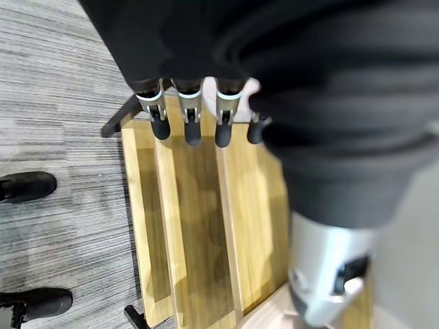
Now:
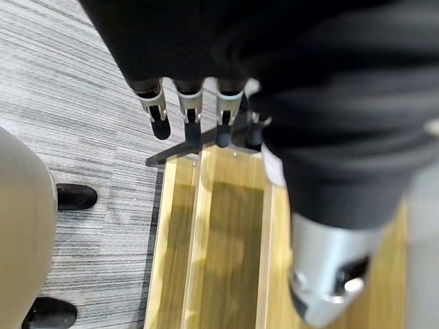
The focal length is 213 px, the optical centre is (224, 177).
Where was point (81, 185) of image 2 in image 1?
[35, 171]
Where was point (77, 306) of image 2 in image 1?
[71, 289]
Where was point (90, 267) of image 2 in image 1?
[73, 250]
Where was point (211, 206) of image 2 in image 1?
[176, 164]
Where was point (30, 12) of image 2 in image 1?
out of view
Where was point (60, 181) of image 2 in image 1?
[9, 172]
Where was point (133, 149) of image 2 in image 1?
[82, 121]
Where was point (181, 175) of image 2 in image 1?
[141, 140]
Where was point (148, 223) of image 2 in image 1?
[121, 196]
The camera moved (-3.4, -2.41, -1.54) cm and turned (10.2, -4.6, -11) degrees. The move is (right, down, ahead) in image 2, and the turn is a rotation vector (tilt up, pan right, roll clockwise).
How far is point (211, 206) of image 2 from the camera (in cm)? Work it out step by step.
Same point in image 1: (176, 164)
Lens distortion: small
With the camera's turn undone = (176, 164) rotated by (-10.2, 4.6, 11) degrees = (193, 195)
Parallax in x = 193 - 211 = -18 px
Pixels from centre = 193 - 224 = -31 px
Depth = (focal length · move right - pixels from centre · move ahead) / parallax = (213 · (-3.4) - (-31) · (-1.54)) / (-18) = (-724.2 - 47.74) / (-18) = -771.94 / (-18) = 42.9 cm
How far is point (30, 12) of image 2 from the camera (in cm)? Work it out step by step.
Same point in image 1: out of view, so can't triangulate
Depth ≈ 49.7 cm
